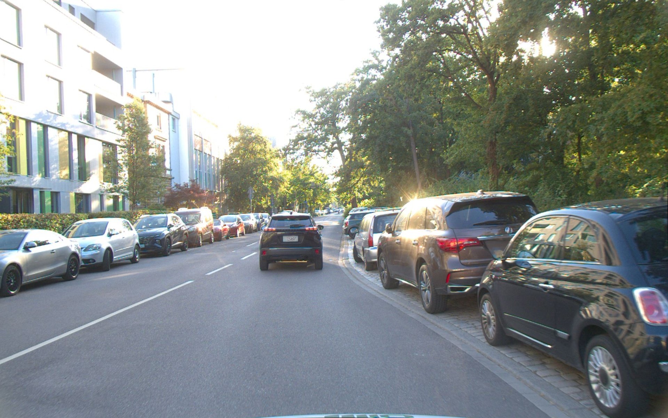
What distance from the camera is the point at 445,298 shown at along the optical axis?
8.17m

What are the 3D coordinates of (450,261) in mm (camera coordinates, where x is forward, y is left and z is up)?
(7751, -1525, -733)

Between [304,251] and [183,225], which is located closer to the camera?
[304,251]

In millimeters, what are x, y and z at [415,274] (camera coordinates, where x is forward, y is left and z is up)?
(9298, -1264, -1083)

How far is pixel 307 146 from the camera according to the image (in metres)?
74.9

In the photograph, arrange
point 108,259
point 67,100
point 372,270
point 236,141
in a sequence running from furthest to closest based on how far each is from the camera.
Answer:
1. point 236,141
2. point 67,100
3. point 108,259
4. point 372,270

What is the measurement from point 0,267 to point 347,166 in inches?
2618

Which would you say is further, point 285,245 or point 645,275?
point 285,245

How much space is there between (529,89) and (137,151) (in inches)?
1276

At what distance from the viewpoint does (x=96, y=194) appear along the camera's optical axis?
1570 inches

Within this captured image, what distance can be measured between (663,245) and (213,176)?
246 feet

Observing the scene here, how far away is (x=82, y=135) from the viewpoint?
37.7 metres

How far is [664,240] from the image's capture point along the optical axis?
3939 millimetres

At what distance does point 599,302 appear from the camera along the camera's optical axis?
4.09 m

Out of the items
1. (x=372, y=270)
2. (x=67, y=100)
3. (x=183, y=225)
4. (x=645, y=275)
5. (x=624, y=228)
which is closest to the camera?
(x=645, y=275)

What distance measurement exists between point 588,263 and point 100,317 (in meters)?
7.27

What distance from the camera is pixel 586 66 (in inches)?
521

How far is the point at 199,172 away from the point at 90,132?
93.9ft

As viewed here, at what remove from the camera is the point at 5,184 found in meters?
23.7

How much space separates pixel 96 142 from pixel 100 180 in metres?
2.65

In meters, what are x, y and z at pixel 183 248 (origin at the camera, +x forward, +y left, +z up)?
(25.17, 6.99, -1.85)

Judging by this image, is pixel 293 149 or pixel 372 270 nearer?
pixel 372 270

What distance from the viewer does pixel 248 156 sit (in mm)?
74591
